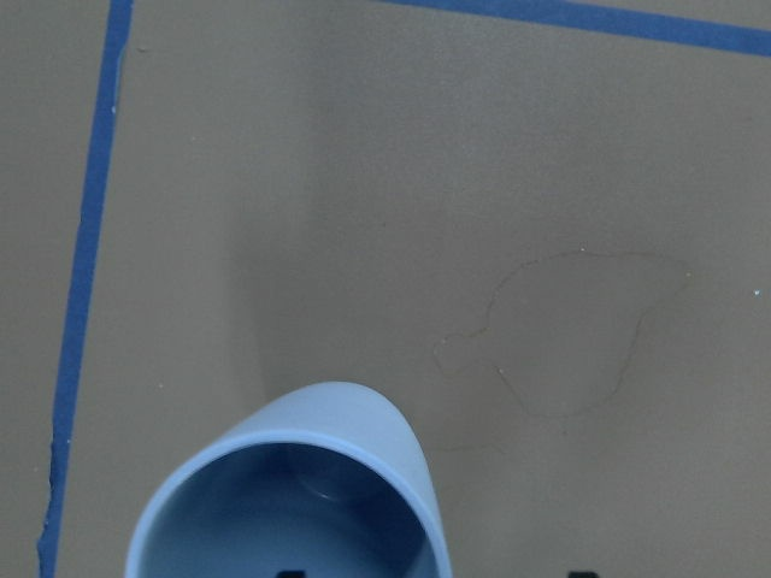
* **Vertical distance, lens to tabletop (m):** 0.233
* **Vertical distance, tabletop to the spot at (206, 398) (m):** 0.000
